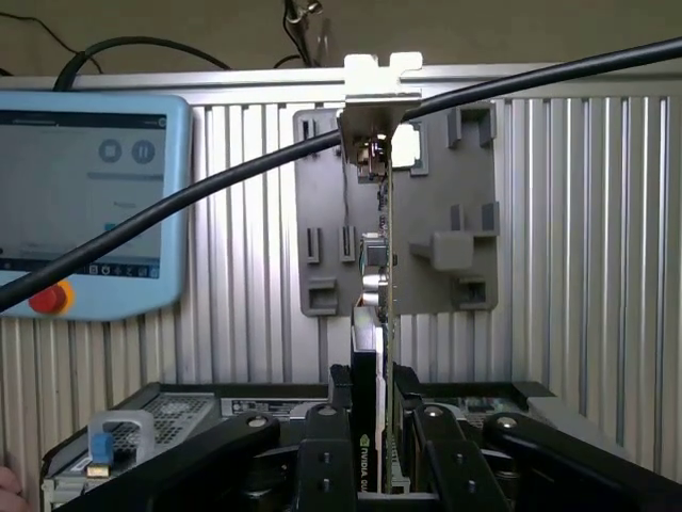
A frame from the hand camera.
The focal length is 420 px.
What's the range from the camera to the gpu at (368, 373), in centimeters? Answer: around 13.3 cm
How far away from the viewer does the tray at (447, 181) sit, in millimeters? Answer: around 436 mm
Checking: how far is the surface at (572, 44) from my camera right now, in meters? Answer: around 1.212 m
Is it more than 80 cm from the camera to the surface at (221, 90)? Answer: no
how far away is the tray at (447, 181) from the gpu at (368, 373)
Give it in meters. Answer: around 0.341 m
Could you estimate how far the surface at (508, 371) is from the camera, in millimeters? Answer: around 444 mm
